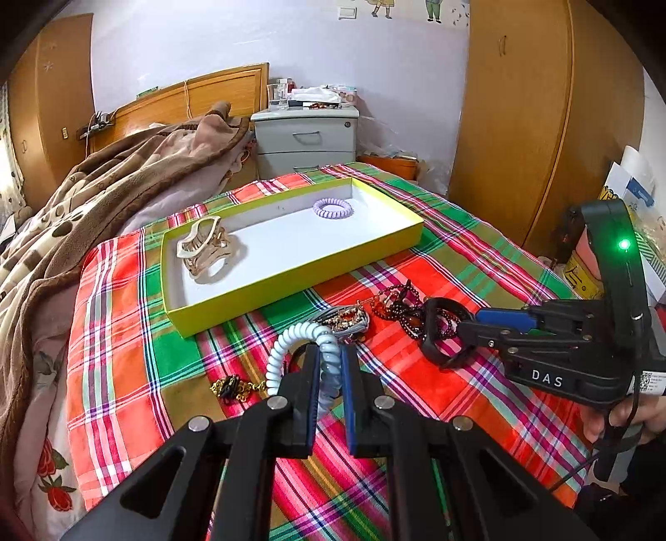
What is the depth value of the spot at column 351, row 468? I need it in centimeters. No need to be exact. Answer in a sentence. The estimated depth of the spot at column 351, row 468 from the camera is 13 centimeters.
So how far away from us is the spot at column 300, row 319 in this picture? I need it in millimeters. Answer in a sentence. The z-distance from the camera to the spot at column 300, row 319 is 216 millimeters.
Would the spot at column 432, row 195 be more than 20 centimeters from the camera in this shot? yes
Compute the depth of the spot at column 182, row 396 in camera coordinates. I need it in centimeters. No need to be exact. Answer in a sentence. The spot at column 182, row 396 appears at a camera distance of 16 centimeters.
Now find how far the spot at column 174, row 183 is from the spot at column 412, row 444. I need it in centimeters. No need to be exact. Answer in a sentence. Going straight from the spot at column 412, row 444 to the spot at column 174, row 183 covers 69 centimeters.
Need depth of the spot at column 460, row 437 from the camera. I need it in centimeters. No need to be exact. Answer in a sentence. From the lens, the spot at column 460, row 437 is about 6 centimeters away.
